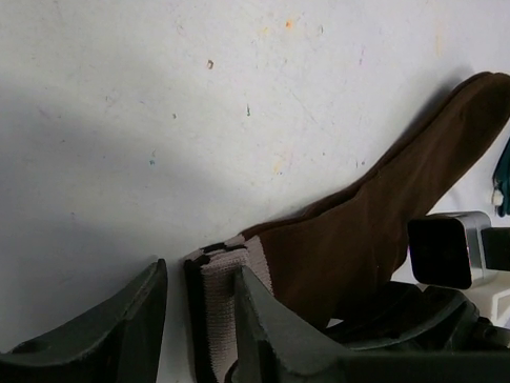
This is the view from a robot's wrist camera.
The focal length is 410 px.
Prompt: Looking at the gripper, is the brown sock near (325, 260) off to its left or its right? Answer in JSON.
Response: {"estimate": "right"}

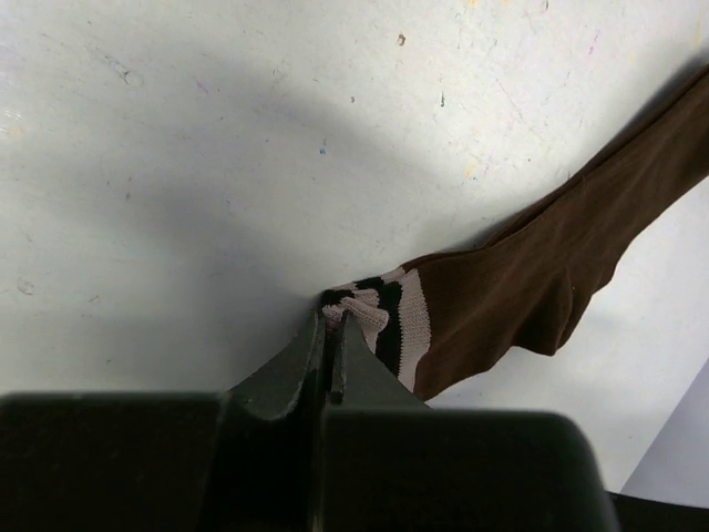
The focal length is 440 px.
Prompt: Looking at the gripper, is the brown sock near (441, 316) off to its left or its right? Answer in JSON.
Response: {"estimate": "right"}

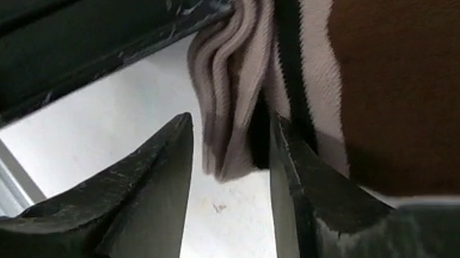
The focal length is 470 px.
Prompt: Looking at the gripper, is the dark brown fabric sock near (455, 6) off to its left or its right? Answer in JSON.
Response: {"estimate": "right"}

